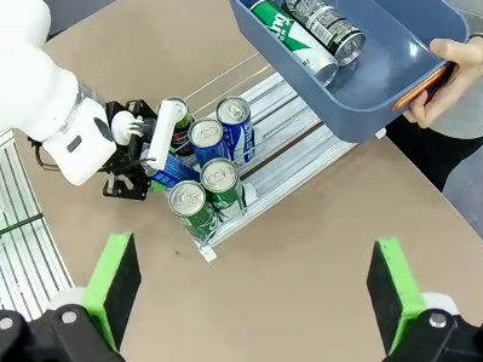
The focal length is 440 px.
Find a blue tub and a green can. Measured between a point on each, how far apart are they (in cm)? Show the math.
Blue tub: pixel (398, 12), depth ≈ 52.8 cm
Green can: pixel (189, 202), depth ≈ 57.8 cm
Offset in the image plane ≈ 37.1 cm
Depth offset = 57.8 − 52.8 = 5.0 cm
Total distance = √(offset in the image plane² + depth offset²) = √(37.1² + 5.0²) = 37.4 cm
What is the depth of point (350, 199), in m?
0.698
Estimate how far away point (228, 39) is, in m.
0.906
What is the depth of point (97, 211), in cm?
74.1
